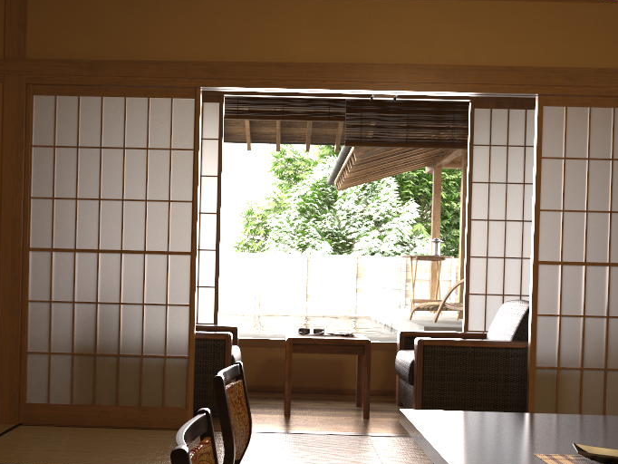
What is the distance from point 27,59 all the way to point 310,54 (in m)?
1.59

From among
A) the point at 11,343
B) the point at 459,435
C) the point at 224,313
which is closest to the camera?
the point at 459,435

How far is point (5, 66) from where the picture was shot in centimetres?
453

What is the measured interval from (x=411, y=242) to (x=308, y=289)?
6.33 metres

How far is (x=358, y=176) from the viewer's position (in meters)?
10.2

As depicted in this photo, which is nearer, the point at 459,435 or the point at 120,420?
the point at 459,435

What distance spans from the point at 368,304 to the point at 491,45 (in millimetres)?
7956

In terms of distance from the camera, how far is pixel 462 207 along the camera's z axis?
9.11 m

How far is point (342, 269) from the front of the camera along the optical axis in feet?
40.4

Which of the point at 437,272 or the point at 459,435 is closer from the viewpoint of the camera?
the point at 459,435

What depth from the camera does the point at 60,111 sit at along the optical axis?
832 centimetres

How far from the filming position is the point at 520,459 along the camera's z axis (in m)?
2.35

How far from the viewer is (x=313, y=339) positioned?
506 centimetres

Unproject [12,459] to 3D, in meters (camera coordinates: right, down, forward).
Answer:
(-1.36, 1.05, 3.57)

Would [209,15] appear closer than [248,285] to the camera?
Yes

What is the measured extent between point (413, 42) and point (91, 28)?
71.4 inches

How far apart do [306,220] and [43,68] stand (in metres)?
12.7

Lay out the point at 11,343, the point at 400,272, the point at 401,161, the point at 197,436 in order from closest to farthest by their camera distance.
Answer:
1. the point at 197,436
2. the point at 11,343
3. the point at 401,161
4. the point at 400,272

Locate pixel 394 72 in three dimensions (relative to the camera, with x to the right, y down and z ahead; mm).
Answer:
(475, -883, 4595)

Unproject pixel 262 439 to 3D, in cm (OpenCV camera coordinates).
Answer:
(-25, 112, 427)

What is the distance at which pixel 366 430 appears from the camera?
4.62 metres

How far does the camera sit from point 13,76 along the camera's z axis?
453 cm

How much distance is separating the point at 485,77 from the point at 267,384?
113 inches
